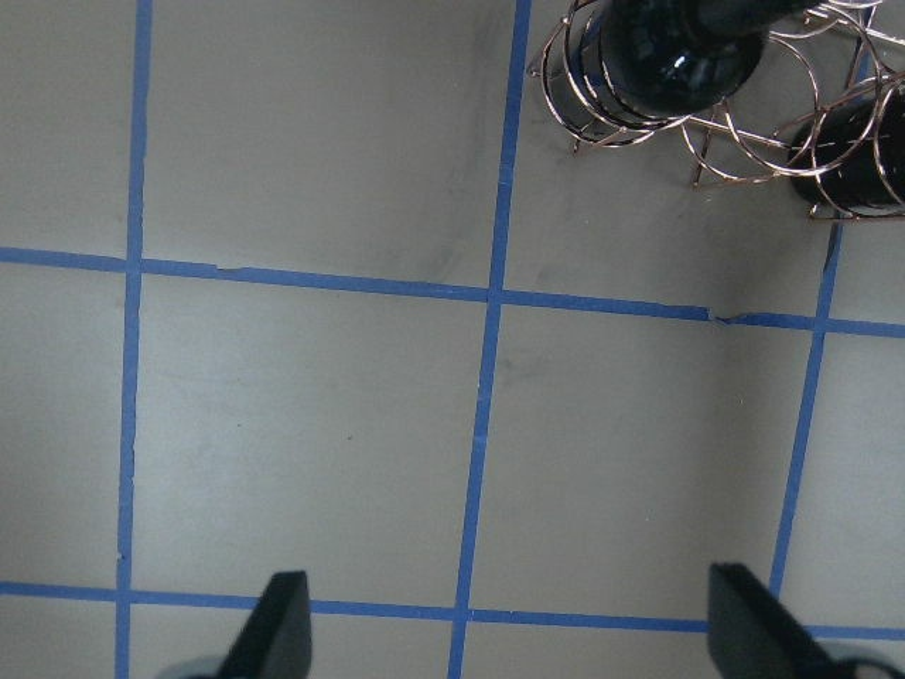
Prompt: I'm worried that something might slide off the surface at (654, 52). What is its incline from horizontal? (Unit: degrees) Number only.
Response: 49

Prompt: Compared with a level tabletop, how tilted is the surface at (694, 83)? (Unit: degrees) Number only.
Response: 46

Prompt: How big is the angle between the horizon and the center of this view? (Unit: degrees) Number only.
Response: 81

